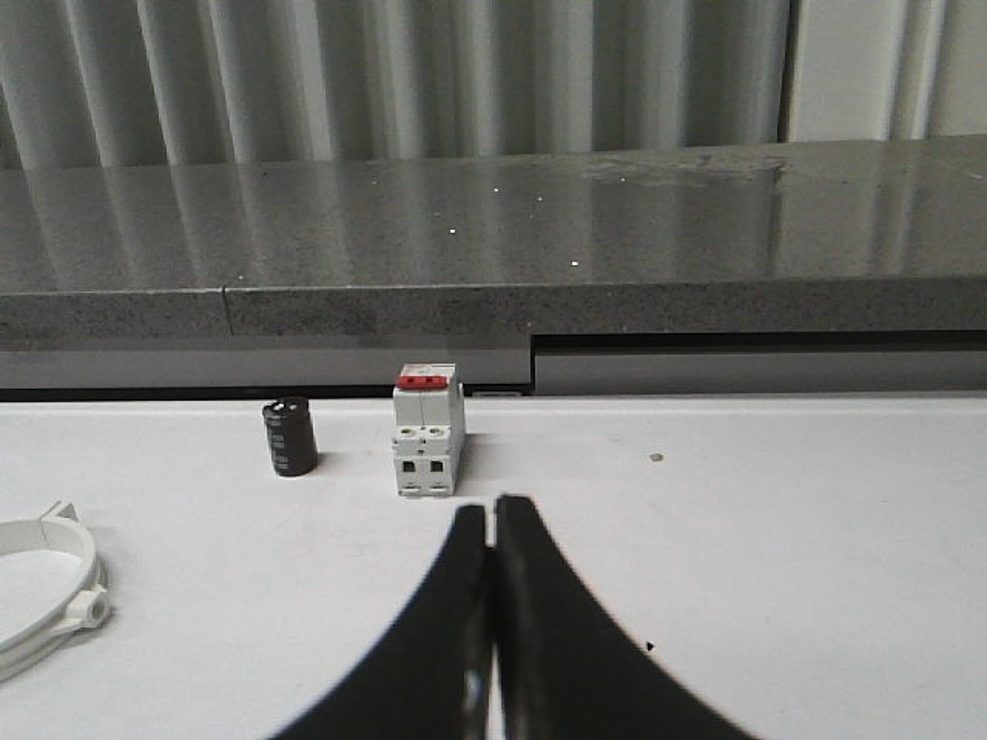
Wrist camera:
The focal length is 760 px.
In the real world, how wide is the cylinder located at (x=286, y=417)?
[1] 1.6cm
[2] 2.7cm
2
